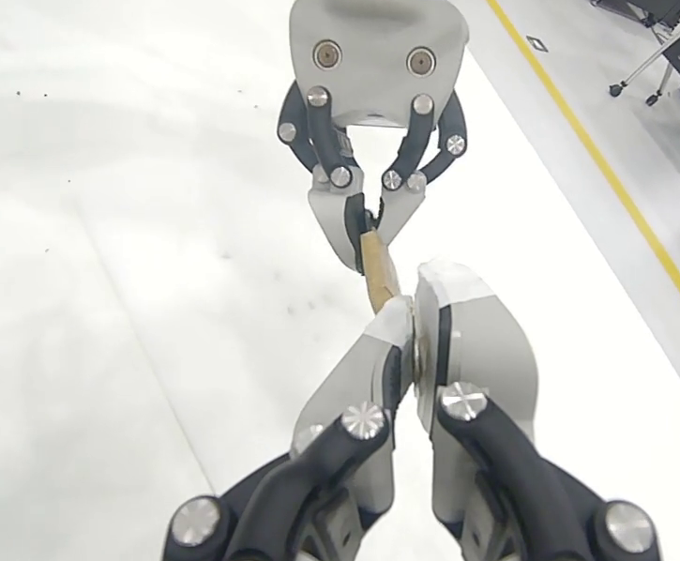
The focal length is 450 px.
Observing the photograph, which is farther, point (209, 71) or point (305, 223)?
point (209, 71)

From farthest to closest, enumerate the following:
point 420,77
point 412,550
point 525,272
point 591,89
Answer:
point 591,89, point 525,272, point 412,550, point 420,77

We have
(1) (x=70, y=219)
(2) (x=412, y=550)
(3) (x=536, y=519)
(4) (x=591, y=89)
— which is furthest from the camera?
(4) (x=591, y=89)

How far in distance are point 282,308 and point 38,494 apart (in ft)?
0.600

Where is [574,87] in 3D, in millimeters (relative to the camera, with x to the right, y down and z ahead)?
(1358, -1123, 2462)

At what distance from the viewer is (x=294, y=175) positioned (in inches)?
16.20

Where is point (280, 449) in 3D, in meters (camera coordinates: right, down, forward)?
(-0.037, 0.110, 0.293)

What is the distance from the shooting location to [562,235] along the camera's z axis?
0.493 metres

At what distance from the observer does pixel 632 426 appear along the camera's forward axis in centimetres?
38.1

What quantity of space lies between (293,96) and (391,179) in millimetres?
57

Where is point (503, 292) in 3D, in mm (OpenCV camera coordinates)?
(158, 11, 417)

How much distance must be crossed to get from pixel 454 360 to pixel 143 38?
18.74 inches

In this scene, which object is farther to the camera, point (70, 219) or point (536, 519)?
point (70, 219)

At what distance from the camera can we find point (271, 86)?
462mm

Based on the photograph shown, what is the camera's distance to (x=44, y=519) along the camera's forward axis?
0.805 ft

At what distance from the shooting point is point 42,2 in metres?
0.429

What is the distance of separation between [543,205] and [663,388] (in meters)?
0.237

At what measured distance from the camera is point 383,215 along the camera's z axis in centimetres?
20.5

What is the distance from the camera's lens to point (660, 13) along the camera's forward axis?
3.794 m

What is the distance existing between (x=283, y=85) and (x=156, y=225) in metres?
0.213

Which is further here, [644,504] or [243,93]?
[243,93]

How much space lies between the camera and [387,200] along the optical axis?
20.3 cm

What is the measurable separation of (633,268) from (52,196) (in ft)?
6.423
